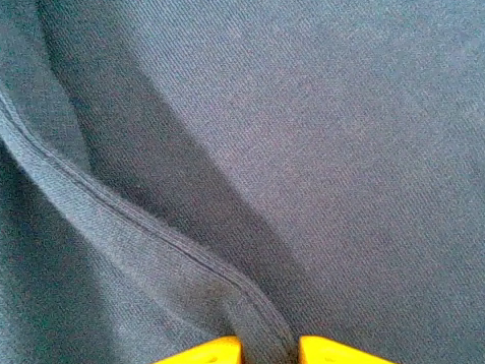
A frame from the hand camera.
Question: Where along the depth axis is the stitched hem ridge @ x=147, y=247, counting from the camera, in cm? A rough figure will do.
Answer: Close to 9 cm.

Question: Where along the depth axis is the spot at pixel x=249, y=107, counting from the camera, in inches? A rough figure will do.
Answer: Roughly 4 in from the viewpoint.

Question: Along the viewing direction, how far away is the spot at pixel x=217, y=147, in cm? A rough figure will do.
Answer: It's about 10 cm away.

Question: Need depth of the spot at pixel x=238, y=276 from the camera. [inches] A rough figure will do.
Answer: The camera is 3 in from the spot at pixel x=238, y=276.

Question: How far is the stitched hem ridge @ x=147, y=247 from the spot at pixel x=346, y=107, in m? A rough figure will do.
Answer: Around 0.06 m.

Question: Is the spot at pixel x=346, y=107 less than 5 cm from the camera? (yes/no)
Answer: no

